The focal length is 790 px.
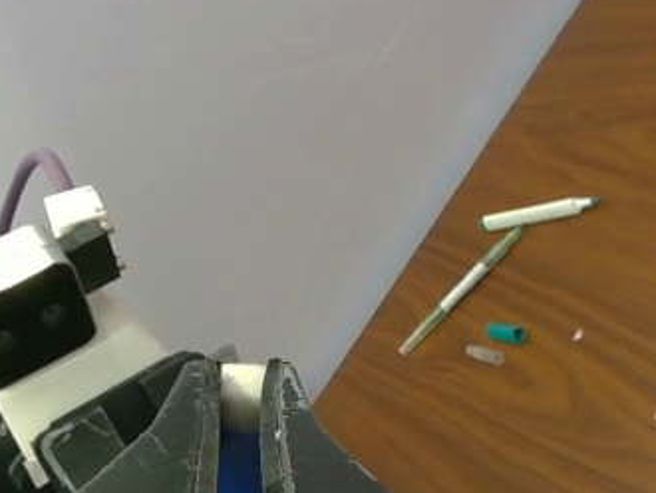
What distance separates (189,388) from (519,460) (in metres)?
0.443

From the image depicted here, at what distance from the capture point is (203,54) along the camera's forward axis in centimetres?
65.3

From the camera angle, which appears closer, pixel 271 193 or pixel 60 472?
pixel 60 472

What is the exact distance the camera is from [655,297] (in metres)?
0.513

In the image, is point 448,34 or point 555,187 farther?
point 448,34

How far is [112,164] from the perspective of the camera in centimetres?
64.4

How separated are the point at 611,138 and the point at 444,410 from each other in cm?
24.3

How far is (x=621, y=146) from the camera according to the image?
0.609m

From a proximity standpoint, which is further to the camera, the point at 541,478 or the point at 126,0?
the point at 126,0

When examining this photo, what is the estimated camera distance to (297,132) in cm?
70.2

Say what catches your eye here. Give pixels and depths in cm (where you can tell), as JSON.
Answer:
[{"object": "green cap", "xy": [507, 330], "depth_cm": 58.4}, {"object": "dark blue pen cap", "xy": [239, 486]}]

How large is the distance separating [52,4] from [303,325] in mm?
359

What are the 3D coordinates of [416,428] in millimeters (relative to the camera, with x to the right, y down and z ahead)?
(68, 142, 612)

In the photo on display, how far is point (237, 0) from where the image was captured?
65.4 centimetres

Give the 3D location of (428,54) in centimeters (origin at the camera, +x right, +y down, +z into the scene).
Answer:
(9.0, -17.4, 73.5)

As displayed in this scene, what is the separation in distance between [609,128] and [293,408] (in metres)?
0.571

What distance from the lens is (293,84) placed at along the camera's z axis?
690 mm

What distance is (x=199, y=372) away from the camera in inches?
5.23
